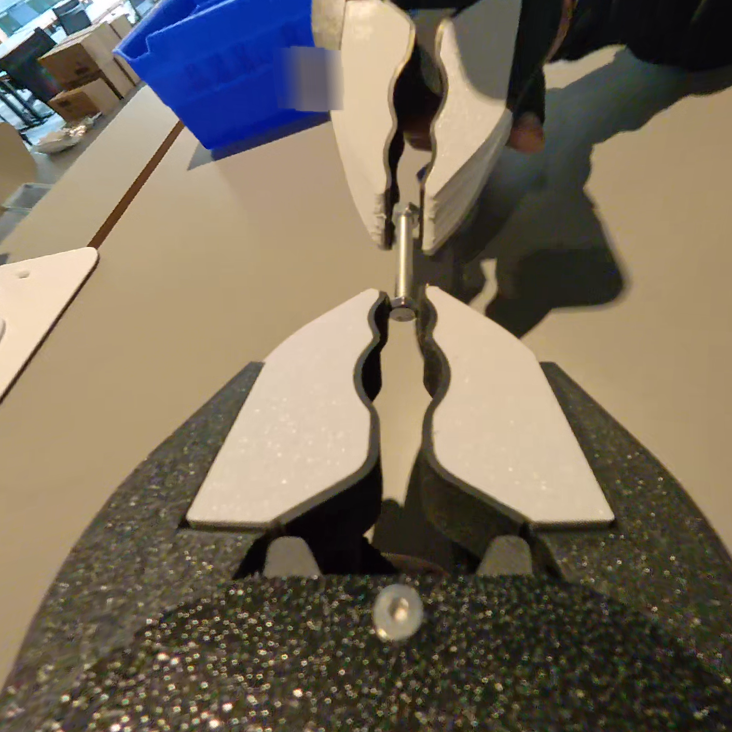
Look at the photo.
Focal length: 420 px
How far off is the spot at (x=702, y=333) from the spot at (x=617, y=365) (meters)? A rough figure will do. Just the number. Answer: 0.04
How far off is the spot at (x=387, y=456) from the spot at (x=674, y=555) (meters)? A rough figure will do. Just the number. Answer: 0.13
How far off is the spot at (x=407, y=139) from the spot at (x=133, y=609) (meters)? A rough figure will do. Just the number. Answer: 0.32
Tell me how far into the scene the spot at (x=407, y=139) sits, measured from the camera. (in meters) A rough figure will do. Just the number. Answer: 0.30
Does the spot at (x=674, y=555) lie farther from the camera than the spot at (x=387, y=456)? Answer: no
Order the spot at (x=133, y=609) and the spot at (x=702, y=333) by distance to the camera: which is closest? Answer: spot at (x=133, y=609)
